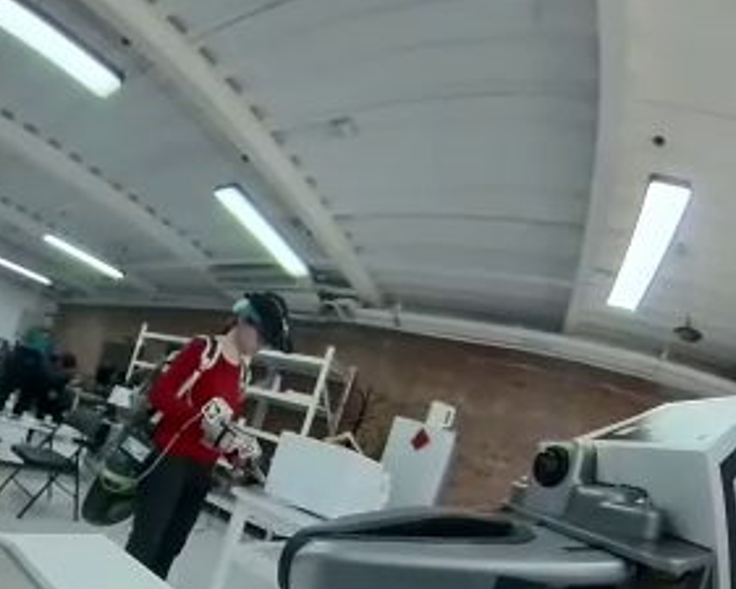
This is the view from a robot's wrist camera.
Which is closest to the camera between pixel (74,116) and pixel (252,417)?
pixel (74,116)
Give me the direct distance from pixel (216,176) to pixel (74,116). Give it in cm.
126cm
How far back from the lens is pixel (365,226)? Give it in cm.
365cm
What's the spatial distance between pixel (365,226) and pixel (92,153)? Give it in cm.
249cm
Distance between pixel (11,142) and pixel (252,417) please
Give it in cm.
385cm
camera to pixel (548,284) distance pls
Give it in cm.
365cm
